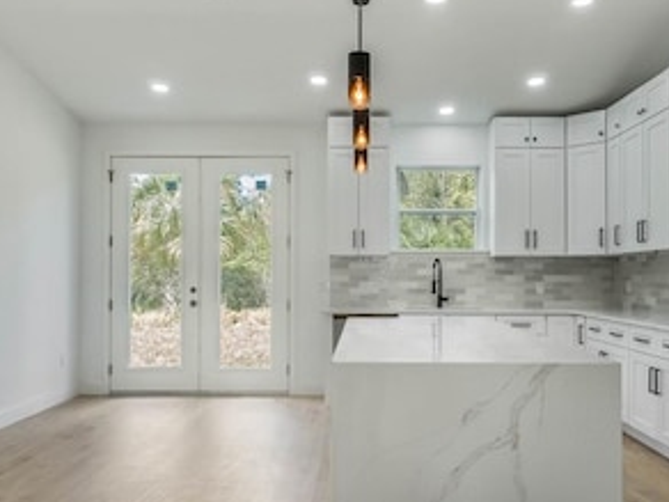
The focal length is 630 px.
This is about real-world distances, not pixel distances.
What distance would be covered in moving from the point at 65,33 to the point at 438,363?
4.02m

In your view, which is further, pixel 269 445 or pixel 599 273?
pixel 599 273

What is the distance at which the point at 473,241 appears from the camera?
6304mm

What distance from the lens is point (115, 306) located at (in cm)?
644

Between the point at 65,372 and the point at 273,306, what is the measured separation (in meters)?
2.04

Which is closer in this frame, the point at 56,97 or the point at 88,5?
the point at 88,5

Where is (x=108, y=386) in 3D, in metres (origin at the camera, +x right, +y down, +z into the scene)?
(-2.22, 1.35, 6.39)

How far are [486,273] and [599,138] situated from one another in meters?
1.61

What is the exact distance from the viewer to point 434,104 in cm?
578

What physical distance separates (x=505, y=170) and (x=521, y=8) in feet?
6.24

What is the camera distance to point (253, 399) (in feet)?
19.8

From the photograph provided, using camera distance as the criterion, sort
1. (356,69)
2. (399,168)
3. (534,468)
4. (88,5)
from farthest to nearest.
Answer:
(399,168)
(88,5)
(356,69)
(534,468)

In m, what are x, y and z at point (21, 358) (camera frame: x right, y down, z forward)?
(-2.51, 0.88, 5.24)

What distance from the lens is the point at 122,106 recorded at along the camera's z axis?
20.1ft

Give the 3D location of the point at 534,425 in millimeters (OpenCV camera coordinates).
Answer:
(701, 607, 2149)

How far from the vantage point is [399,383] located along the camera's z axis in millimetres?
2173

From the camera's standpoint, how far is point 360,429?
2.18m

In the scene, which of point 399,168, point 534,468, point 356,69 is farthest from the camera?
point 399,168

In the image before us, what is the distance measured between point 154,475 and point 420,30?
11.2 feet

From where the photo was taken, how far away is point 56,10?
444 cm

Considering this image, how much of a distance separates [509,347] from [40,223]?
14.5ft

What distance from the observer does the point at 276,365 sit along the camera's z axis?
6.37 meters
